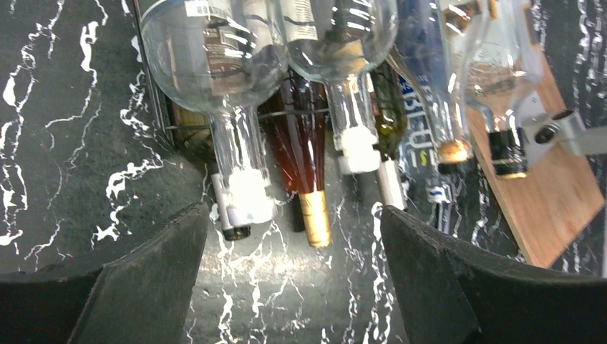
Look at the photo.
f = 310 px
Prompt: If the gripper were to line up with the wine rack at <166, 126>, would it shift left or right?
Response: left

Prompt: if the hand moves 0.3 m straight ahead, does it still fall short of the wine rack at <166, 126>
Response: no

